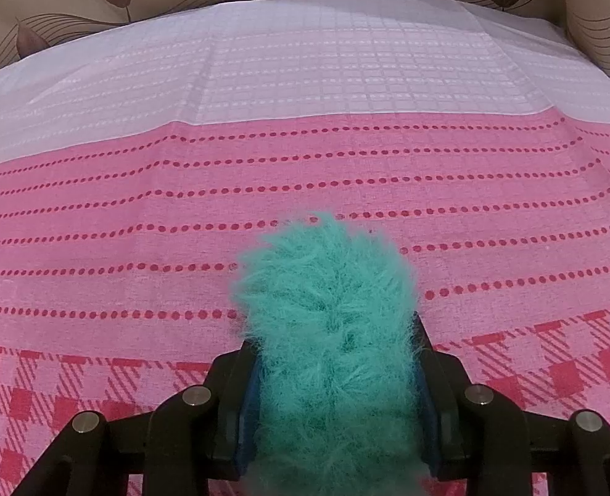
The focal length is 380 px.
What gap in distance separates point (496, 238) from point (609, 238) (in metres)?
0.06

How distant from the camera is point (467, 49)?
0.24 metres

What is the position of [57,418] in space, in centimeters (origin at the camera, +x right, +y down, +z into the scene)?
(-9.0, 6.2, 10.6)

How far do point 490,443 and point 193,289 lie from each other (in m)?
0.11

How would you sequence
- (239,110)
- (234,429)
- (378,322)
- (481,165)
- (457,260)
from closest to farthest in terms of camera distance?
(234,429) → (378,322) → (457,260) → (481,165) → (239,110)

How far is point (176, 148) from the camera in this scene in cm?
18.5

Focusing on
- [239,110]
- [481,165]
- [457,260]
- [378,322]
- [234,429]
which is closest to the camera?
[234,429]

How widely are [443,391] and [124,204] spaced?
0.15 meters

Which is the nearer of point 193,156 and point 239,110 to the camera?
point 193,156

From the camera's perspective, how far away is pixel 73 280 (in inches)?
5.54

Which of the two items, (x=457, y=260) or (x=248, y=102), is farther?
(x=248, y=102)

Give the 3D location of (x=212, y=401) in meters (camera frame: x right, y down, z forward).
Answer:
(-0.022, 0.035, 0.081)

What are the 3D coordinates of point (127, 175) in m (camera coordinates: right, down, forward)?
(-0.091, -0.035, 0.176)

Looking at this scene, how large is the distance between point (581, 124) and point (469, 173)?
109mm

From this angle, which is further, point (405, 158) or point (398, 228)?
point (405, 158)

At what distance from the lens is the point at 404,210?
153 millimetres

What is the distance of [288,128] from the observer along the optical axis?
0.620 feet

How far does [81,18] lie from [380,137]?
0.36 metres

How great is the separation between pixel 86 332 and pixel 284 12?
298 millimetres

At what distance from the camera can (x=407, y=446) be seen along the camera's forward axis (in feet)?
0.29

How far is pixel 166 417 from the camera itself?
0.242 ft

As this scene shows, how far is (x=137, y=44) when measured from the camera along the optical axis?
0.28m

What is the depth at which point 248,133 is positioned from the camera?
0.19 meters
